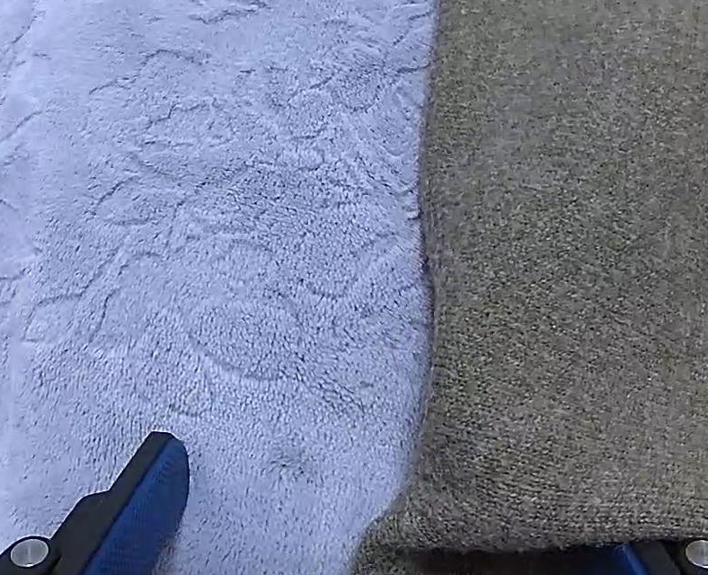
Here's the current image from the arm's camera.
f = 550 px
Depth estimate for the spot at pixel <598, 230>, please.
(A) 108 mm
(B) 76 mm
(C) 38 mm
(D) 54 mm

(A) 108 mm

I need the actual distance from the spot at pixel <548, 428> to the spot at pixel <403, 69>, not the on-screen one.
(A) 148 mm
(B) 99 mm

(B) 99 mm

Checking: how far is the spot at pixel <598, 230> from the spot at pixel <473, 570>?
(A) 29 mm
(B) 46 mm
(C) 74 mm

(C) 74 mm

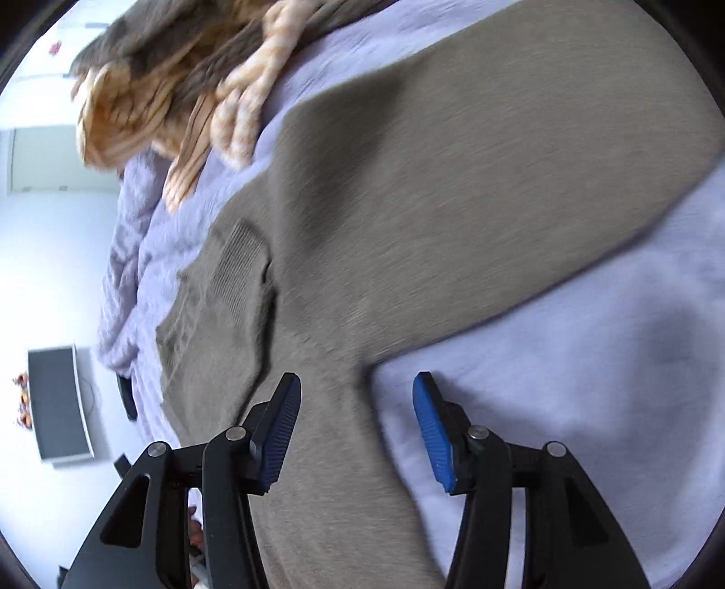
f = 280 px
Depth estimate for the spot at pixel <342, 473>, please.
(A) 149 mm
(B) 232 mm

(A) 149 mm

I need the actual distance from the spot at pixel <290, 526> to the spot at pixel <313, 74>, not the on-screen one.
(A) 697 mm
(B) 196 mm
(C) 104 mm
(D) 369 mm

(D) 369 mm

Checking: how far is the spot at pixel <252, 263> from the spot at pixel <365, 107>?
(A) 133 mm
(B) 71 mm

(A) 133 mm

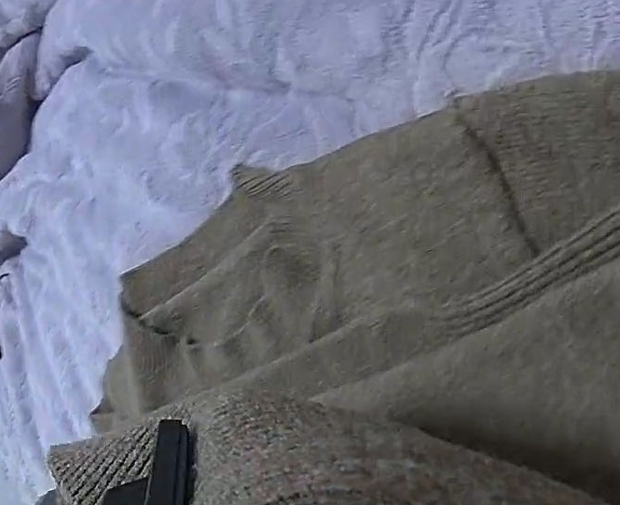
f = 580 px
Depth estimate for the spot at pixel <344, 469>, please.
(A) 89 mm
(B) 57 mm

(A) 89 mm

I need the actual distance from the spot at pixel <184, 316> to the spot at pixel <344, 469>, not the on-screen one.
(A) 132 mm
(B) 87 mm
(C) 57 mm
(D) 202 mm

(D) 202 mm

Checking: how far is the spot at pixel <543, 358> from the spot at pixel <97, 11>?
(A) 197 mm
(B) 313 mm
(C) 497 mm

(B) 313 mm

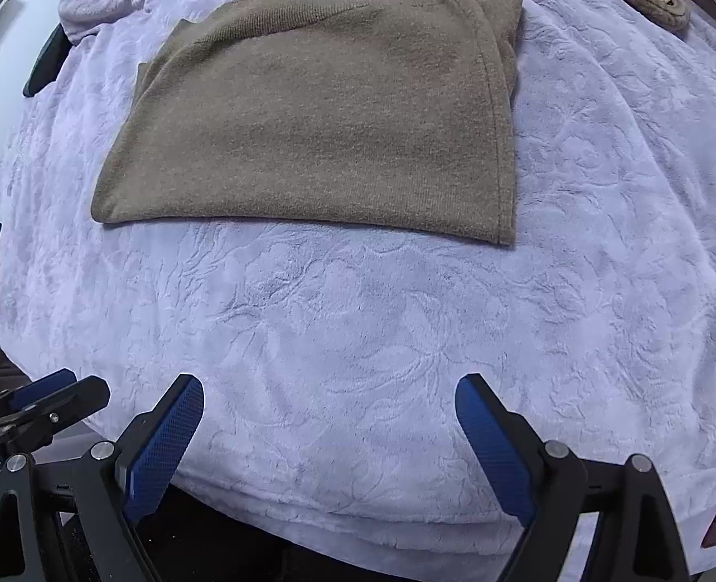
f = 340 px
Depth estimate for the spot at pixel <422, 202>, please.
(A) 215 mm
(B) 67 mm
(C) 120 mm

(A) 215 mm

I need the actual distance from the spot at pixel <213, 445> to the spot at pixel <277, 366>, not the on-screen one.
(A) 91 mm
(B) 162 mm

(A) 91 mm

Checking: how far is the spot at pixel <158, 393> from the spot at pixel <113, 191>?
(A) 109 mm
(B) 231 mm

(B) 231 mm

